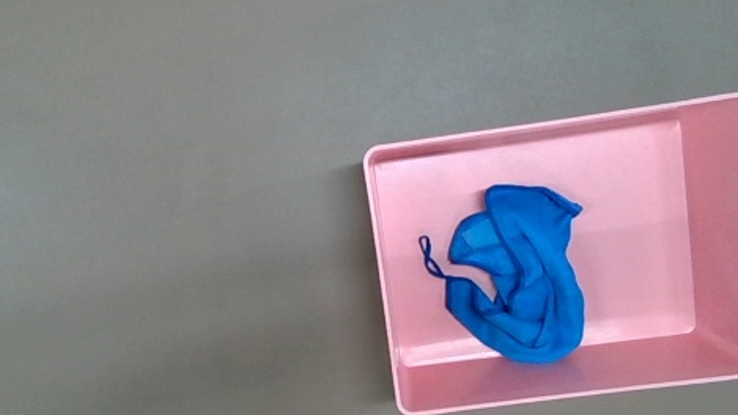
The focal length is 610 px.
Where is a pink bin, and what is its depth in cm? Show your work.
Location: (664, 176)
Edge pixels: (558, 122), (595, 393)
Size in pixels = sqrt((595 - 558)^2 + (393 - 122)^2) = 274 px
Actual size ≈ 25.9 cm
Distance = focal length * actual size / size in pixels = 610 * 25.9 / 274 = 57.7 cm
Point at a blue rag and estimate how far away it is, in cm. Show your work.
Location: (518, 239)
Edge pixels: (500, 186), (503, 352)
Size in pixels = sqrt((503 - 500)^2 + (352 - 186)^2) = 166 px
Actual size ≈ 16.5 cm
Distance = focal length * actual size / size in pixels = 610 * 16.5 / 166 = 60.6 cm
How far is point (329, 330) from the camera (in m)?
0.644
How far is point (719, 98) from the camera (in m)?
0.497
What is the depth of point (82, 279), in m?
0.657
